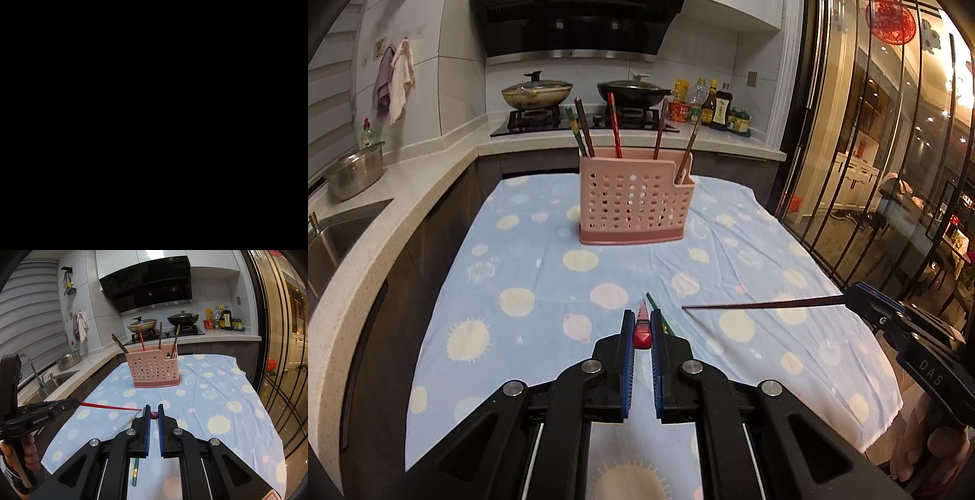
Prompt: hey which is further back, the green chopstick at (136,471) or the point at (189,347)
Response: Looks like the point at (189,347).

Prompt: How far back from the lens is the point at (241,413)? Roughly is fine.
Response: Roughly 255 mm from the viewpoint.

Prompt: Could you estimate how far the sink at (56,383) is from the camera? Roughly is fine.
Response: Depth: 745 mm.

